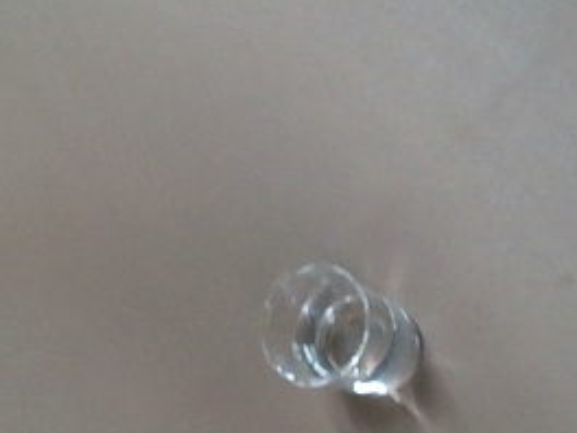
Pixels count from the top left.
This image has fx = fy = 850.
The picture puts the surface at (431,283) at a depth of 371 millimetres.
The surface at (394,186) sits 393 millimetres from the camera.
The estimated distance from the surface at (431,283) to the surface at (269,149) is 114 millimetres.
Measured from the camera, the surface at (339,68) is 426 millimetres away.
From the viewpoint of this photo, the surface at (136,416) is 426 millimetres away.
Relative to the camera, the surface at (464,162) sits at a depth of 380 millimetres.
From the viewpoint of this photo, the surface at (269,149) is 433 millimetres away.
